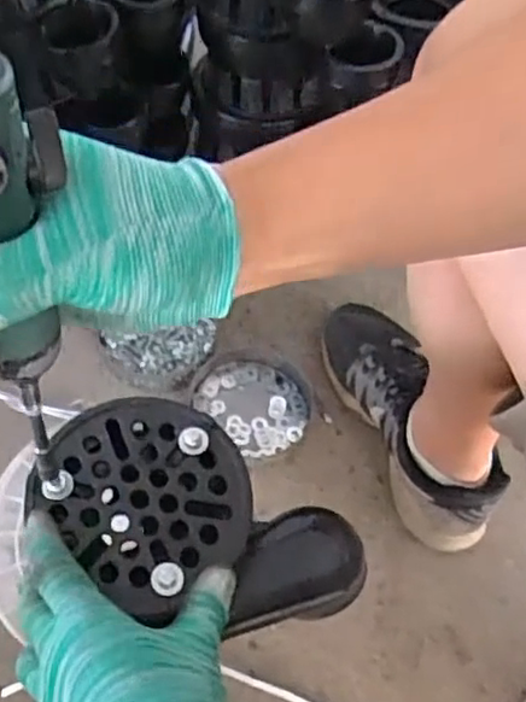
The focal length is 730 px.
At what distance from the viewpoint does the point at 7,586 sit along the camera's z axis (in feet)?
1.615

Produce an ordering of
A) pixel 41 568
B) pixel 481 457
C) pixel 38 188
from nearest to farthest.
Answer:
1. pixel 38 188
2. pixel 41 568
3. pixel 481 457

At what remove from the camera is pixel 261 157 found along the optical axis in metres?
0.309

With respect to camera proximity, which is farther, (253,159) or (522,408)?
(522,408)

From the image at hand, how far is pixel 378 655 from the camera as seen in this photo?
27.43 inches

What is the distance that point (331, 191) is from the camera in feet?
0.986

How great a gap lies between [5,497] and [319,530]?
23.3cm

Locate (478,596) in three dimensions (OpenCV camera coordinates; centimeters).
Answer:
(22.0, 25.1, 74.1)

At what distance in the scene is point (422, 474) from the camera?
71.0cm

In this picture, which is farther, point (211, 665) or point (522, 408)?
point (522, 408)

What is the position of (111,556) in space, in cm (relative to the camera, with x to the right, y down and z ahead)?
(-8.9, 12.1, 41.8)

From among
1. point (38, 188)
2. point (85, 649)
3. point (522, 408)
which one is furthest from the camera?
point (522, 408)

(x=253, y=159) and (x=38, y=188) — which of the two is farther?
(x=253, y=159)

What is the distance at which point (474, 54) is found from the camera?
1.071 ft

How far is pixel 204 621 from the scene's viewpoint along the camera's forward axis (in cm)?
37.8

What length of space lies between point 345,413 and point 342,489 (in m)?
0.088

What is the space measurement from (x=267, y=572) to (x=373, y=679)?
295mm

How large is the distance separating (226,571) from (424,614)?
0.392 m

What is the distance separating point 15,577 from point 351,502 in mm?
389

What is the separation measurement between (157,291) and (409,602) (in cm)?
55.4

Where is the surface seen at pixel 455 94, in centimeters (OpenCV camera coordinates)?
(7.9, -10.5, 31.2)

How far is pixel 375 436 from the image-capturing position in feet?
2.665

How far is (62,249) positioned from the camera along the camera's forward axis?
0.261 m
